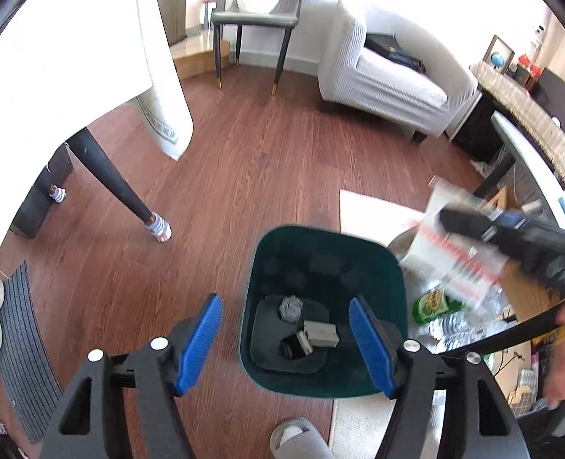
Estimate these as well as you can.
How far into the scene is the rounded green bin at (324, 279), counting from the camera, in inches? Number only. 18.4
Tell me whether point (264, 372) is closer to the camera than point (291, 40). Yes.
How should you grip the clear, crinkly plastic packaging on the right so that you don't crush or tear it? Gently, with light pressure
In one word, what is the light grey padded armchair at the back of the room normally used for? Sitting
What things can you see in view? I can see a dark green bin with a few small items in it, a grey armchair, a chair with dark legs, table legs, a green bottle and clear plastic packaging on a wooden floor.
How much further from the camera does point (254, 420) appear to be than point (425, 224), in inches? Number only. 10.1
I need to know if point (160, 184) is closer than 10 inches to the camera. No.
